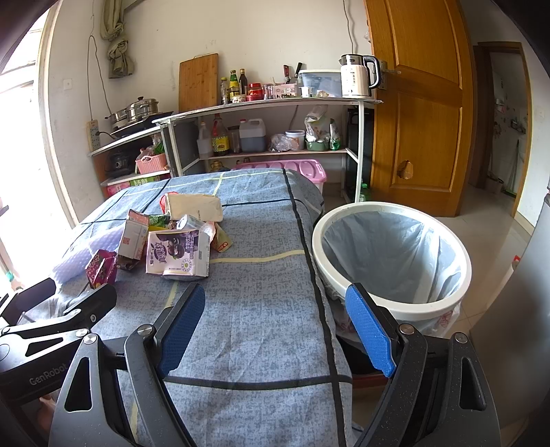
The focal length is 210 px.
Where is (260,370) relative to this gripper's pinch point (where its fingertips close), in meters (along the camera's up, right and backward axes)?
(-0.074, -0.012, -0.013)

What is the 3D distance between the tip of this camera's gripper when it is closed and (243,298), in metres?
0.090

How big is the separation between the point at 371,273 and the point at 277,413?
0.324 meters

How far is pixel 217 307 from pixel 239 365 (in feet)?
0.216

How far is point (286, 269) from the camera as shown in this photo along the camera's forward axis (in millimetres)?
240

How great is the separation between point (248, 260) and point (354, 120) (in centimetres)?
130.6

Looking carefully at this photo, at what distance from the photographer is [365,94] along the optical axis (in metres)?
0.764

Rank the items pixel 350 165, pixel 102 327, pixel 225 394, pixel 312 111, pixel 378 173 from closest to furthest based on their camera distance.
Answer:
pixel 225 394 < pixel 102 327 < pixel 312 111 < pixel 378 173 < pixel 350 165

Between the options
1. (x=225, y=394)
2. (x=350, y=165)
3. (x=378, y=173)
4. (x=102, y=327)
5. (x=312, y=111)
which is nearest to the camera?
(x=225, y=394)

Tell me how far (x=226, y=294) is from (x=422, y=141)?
135.7 cm

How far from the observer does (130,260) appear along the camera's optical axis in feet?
0.794

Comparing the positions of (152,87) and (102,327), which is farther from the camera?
(152,87)

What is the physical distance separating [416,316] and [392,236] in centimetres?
21.7

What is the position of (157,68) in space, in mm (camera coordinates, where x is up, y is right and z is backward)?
(1259, -892, -1079)

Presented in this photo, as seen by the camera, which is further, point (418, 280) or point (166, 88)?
point (166, 88)

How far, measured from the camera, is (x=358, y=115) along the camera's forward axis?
1.156 metres

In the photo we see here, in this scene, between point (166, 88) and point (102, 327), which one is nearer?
point (102, 327)

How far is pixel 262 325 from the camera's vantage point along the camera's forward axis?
176mm

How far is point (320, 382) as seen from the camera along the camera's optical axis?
13.0 cm

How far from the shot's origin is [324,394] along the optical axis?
0.395 feet

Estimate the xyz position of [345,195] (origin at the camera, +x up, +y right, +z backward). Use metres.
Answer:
(0.258, 0.508, -1.428)

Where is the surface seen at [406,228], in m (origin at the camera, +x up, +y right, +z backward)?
(0.005, 0.243, -0.332)

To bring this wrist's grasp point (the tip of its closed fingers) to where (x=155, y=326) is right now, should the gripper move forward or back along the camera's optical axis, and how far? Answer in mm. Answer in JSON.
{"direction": "back", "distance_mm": 58}

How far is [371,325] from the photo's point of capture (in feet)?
0.255

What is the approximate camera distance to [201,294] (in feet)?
0.351

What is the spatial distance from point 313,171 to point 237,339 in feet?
3.437

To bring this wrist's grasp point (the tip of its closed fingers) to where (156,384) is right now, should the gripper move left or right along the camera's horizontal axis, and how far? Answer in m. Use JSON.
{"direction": "left", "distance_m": 0.036}
